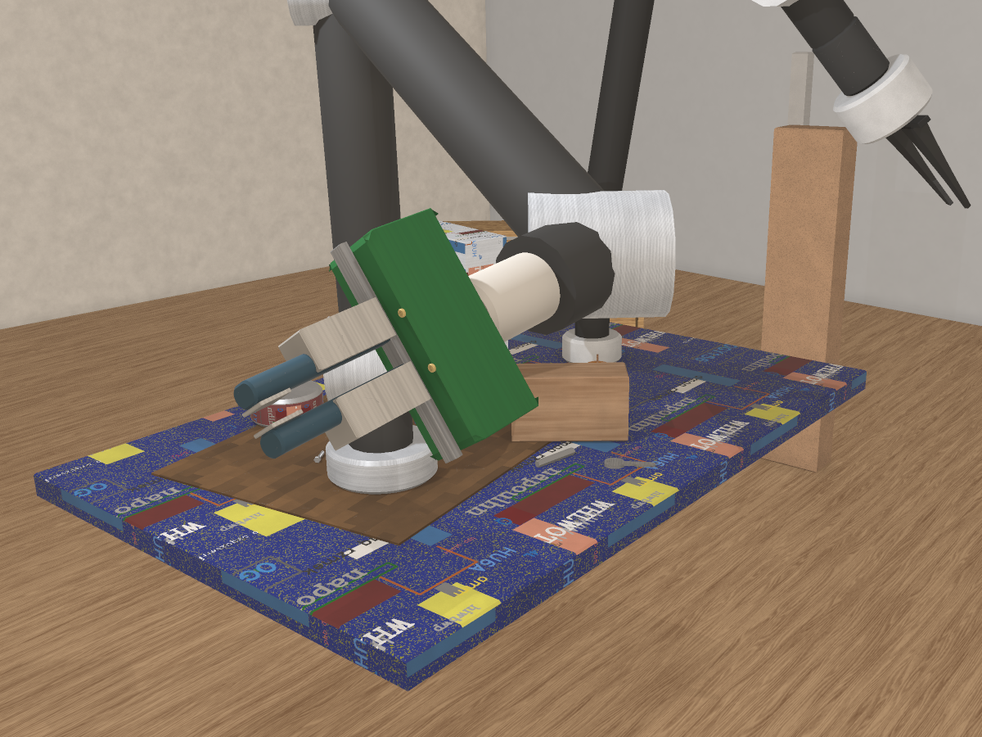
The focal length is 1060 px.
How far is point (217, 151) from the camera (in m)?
4.690
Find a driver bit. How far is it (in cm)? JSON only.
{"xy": [555, 457], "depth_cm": 110.0}
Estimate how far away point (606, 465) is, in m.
1.083
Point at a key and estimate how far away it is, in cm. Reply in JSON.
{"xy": [621, 463], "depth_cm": 108.3}
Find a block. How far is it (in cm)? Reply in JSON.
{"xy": [575, 403], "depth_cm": 113.3}
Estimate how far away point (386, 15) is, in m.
0.813
